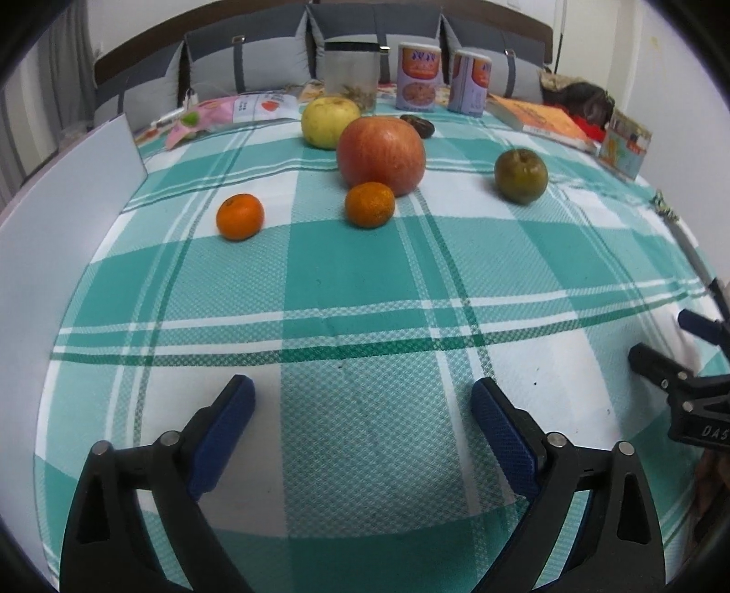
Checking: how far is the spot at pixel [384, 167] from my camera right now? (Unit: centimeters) 17.3
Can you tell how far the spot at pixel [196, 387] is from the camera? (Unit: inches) 4.4
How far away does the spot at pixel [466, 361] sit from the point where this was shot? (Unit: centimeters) 12.2
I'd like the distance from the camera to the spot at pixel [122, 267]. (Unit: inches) 6.4
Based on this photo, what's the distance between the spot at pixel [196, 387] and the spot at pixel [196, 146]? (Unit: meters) 0.365
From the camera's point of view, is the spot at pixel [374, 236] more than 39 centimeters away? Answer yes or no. no
